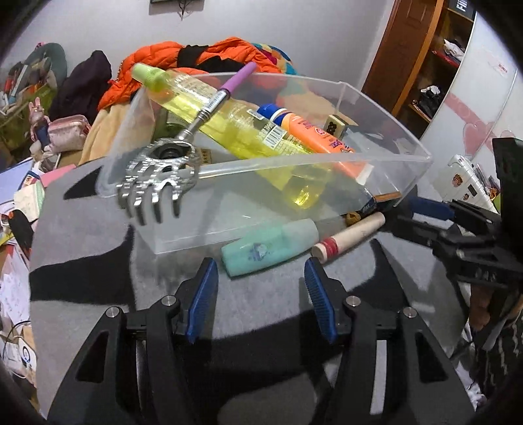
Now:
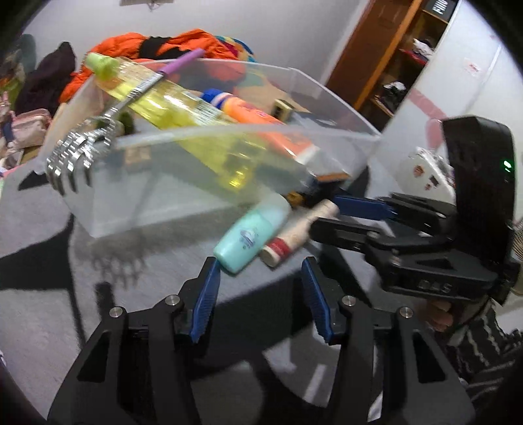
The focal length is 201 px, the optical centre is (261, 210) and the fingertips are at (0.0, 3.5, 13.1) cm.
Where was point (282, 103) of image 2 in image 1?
[336, 119]
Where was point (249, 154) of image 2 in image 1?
[315, 176]
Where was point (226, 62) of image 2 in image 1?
[280, 77]
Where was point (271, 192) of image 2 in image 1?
[332, 211]
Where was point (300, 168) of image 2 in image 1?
[359, 188]
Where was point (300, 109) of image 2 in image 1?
[350, 122]
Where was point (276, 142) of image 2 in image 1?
[340, 165]
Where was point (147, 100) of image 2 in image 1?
[212, 118]
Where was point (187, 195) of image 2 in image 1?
[252, 213]
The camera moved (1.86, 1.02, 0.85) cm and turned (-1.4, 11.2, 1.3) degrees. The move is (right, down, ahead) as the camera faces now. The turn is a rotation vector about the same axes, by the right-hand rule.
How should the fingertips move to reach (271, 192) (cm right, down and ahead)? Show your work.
Same point in image 1: (332, 211)
Lens distortion: too large to triangulate
Depth: about 16.2 cm
Right of the camera = (x - centre x) * depth / focal length = (271 - 261) * 16.2 / 201 = 0.8 cm
Down from the camera = (y - centre y) * depth / focal length = (192 - 210) * 16.2 / 201 = -1.5 cm
From the fingertips = (right, down, depth) - fingertips = (0.8, -1.5, 16.2) - (0.0, 3.5, 13.1) = (0.8, -5.0, 3.1) cm
Between the fingers? no
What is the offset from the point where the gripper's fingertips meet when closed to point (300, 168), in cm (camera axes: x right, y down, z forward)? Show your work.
Same point in image 1: (359, 188)
Lens distortion: small
Corrected for the turn = (359, 188) rotated by (1.4, -11.2, -1.3) degrees = (314, 183)
Disparity in y = 183 - 168 = 15 px
Pixels from centre = 183 - 210 = -27 px
Depth = (focal length * move down - pixels from centre * move ahead) / disparity = (201 * 1.02 - (-27) * 0.85) / 15 = (205.02 - (-22.95)) / 15 = 227.97 / 15 = 15.2 cm
Right of the camera = (x - centre x) * depth / focal length = (300 - 261) * 15.2 / 201 = 2.9 cm
Down from the camera = (y - centre y) * depth / focal length = (168 - 210) * 15.2 / 201 = -3.2 cm
From the fingertips = (right, down, depth) - fingertips = (2.9, -3.2, 15.2) - (0.0, 3.5, 13.1) = (2.9, -6.7, 2.1) cm
Between the fingers? no
